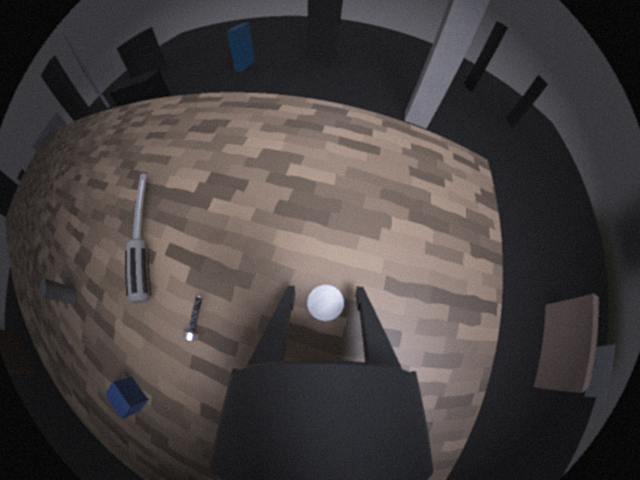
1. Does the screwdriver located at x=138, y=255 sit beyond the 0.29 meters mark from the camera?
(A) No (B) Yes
(A) No
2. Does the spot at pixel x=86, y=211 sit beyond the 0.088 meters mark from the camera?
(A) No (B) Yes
(B) Yes
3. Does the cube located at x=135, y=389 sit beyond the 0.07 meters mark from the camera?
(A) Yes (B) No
(A) Yes
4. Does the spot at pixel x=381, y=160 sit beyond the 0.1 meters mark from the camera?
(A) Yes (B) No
(A) Yes
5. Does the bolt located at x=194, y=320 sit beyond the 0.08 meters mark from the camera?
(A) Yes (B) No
(A) Yes
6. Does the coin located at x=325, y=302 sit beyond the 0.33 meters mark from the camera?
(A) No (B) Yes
(A) No
